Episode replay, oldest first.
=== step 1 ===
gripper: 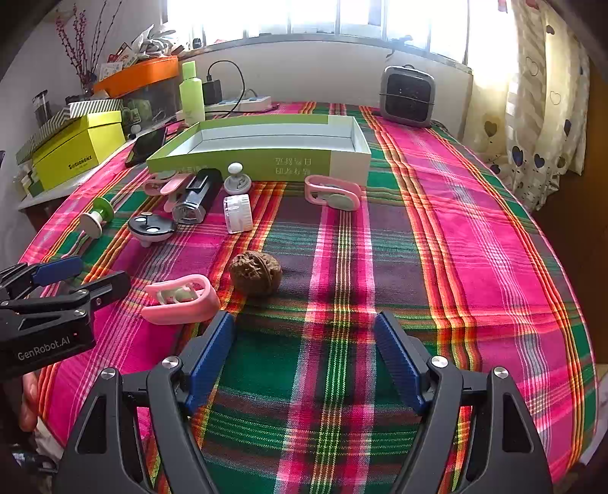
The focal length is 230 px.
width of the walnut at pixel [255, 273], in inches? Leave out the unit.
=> 1.1
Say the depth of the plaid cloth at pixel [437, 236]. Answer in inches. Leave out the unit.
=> 6.6
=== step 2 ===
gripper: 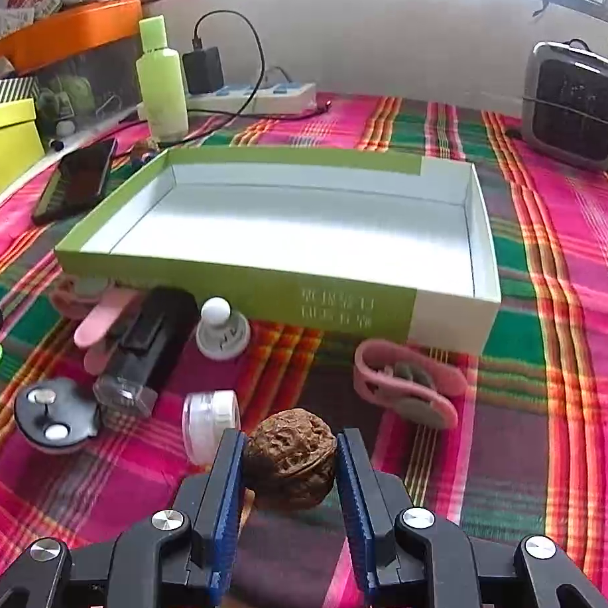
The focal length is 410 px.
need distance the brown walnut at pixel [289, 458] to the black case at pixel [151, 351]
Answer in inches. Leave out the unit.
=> 3.9
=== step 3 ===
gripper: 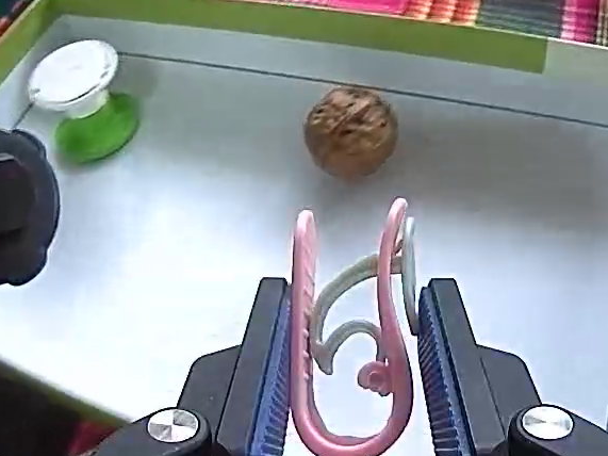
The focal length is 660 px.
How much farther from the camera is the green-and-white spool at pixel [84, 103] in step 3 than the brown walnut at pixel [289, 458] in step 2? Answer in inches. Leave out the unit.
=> 4.5
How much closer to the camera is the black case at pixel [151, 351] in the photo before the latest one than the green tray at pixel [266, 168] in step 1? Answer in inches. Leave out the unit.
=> 1.4
